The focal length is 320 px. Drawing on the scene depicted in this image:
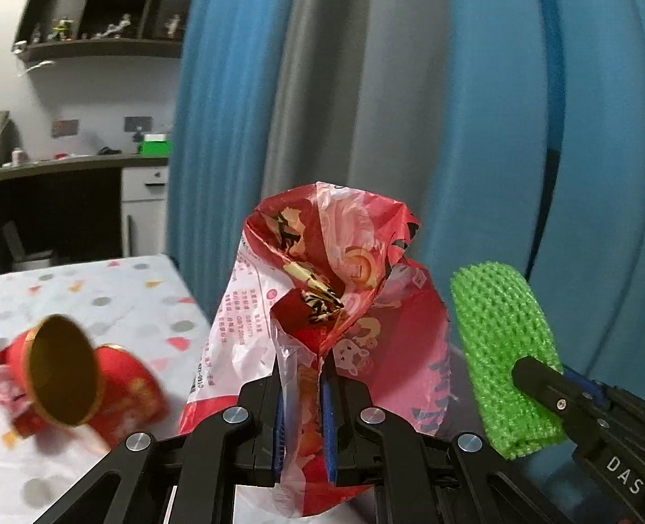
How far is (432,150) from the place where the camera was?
0.379m

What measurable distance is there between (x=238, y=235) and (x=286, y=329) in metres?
0.503

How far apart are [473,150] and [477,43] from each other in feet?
0.477

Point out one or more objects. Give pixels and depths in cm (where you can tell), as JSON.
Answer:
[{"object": "desk", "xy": [65, 193], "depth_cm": 107.0}, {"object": "patterned bed sheet", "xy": [50, 467]}, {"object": "crumpled red snack wrapper", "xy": [340, 286], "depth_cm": 12.7}]

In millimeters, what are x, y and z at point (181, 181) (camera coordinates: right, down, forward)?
(-498, -294, 1020)

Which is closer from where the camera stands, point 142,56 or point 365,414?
point 365,414

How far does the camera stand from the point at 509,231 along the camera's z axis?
0.302m

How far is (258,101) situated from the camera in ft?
1.645

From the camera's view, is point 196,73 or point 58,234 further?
point 58,234

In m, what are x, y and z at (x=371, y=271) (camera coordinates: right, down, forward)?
(0.019, 0.004, 0.119)

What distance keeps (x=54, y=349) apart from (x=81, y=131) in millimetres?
1806

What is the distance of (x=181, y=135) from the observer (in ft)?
3.293

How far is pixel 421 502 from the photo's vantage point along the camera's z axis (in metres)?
0.047

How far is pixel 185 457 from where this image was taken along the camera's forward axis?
0.184ft

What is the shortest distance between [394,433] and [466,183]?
0.337 meters

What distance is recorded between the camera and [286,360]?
9.7 centimetres

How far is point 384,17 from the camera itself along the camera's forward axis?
1.043 ft

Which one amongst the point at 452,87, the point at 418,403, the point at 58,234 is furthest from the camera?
the point at 58,234
